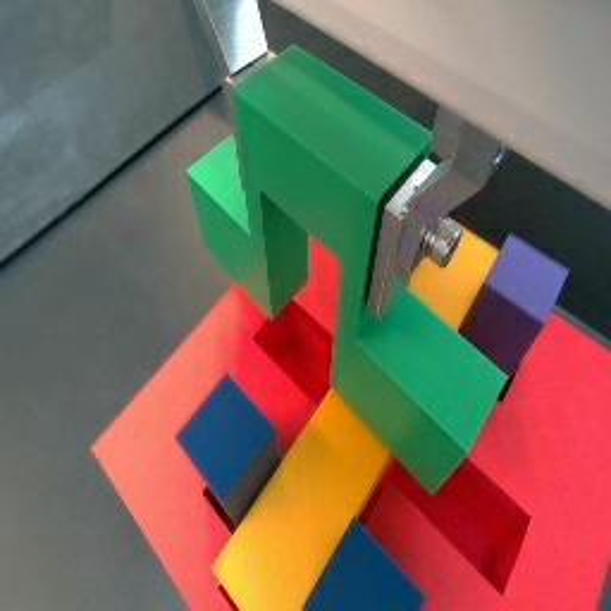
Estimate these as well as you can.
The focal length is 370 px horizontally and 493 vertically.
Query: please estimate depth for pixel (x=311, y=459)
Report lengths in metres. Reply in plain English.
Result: Measured from the camera, pixel (x=311, y=459) is 0.174 metres away.
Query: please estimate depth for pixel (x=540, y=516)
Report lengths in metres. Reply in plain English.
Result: Measured from the camera, pixel (x=540, y=516) is 0.183 metres away.
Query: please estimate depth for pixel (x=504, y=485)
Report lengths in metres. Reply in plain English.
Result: Measured from the camera, pixel (x=504, y=485) is 0.191 metres away.
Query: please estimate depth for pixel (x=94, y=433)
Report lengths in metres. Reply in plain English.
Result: Measured from the camera, pixel (x=94, y=433) is 0.270 metres away.
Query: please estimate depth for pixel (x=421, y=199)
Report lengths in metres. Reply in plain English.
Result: Measured from the camera, pixel (x=421, y=199) is 0.102 metres away.
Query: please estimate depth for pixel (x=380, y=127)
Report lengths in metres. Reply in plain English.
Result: Measured from the camera, pixel (x=380, y=127) is 0.117 metres away.
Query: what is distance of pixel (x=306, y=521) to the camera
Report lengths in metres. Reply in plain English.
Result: By my estimate, pixel (x=306, y=521) is 0.162 metres from the camera.
